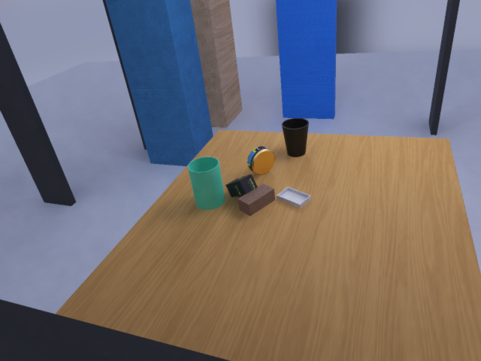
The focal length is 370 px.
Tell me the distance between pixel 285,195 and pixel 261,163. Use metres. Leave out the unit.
0.141
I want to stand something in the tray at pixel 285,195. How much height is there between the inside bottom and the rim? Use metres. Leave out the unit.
0.011
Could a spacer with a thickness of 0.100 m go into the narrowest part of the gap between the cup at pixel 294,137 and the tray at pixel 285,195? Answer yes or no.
yes
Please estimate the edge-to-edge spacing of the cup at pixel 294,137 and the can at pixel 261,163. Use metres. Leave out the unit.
0.080
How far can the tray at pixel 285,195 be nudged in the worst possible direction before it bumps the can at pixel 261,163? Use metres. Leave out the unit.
0.117
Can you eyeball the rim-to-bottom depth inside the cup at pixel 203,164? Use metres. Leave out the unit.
0.119
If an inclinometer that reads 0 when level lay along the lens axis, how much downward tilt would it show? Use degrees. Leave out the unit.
31
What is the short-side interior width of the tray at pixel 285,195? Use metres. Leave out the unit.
0.047
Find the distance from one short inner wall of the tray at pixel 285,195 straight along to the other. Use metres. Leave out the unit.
0.075
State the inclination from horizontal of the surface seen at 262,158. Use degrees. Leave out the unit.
90
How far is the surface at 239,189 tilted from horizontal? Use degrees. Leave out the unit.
89
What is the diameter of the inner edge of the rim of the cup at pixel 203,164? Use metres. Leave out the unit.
0.081
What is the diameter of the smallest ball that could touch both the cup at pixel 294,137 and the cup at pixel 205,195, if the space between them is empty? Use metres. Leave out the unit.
0.278
